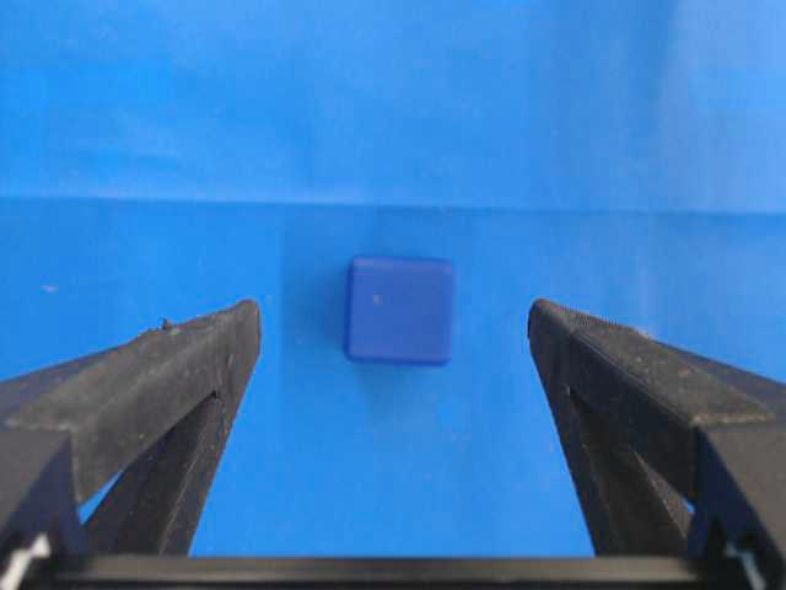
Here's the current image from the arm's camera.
Input: How wide is the blue block where the fingers would close on it?
A. 5.9 centimetres
B. 2.7 centimetres
C. 1.8 centimetres
D. 4.0 centimetres
Output: D. 4.0 centimetres
